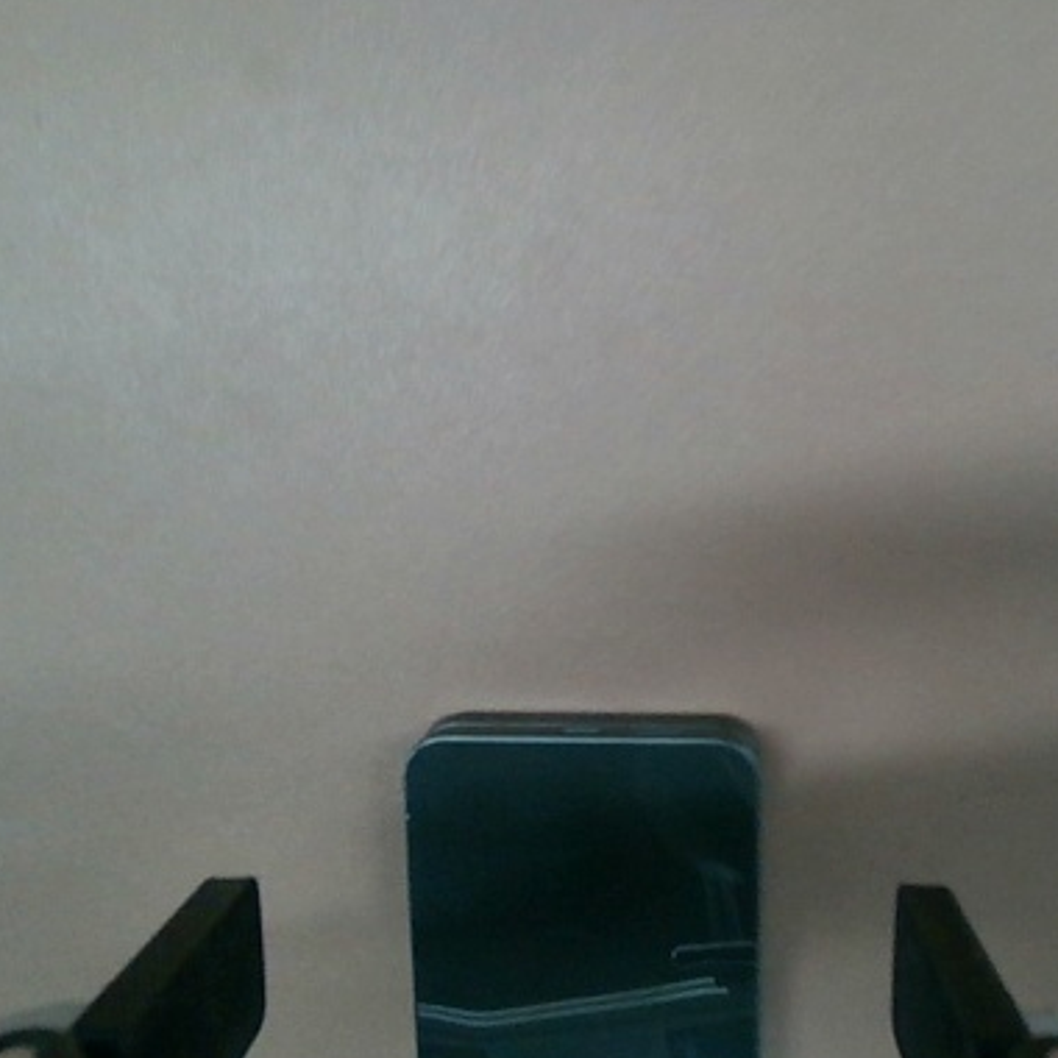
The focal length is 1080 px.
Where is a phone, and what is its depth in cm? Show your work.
Pixel: (586, 847)
Endpoints: (413, 914), (755, 914)
Size in the image = 755 − 413 = 342 px
Actual size ≈ 6.9 cm
Depth = focal length × actual size ÷ size in the image = 1080 × 6.9 ÷ 342 = 21.8 cm
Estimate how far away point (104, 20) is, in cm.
21.9
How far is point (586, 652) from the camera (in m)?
0.226
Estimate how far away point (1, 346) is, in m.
0.227
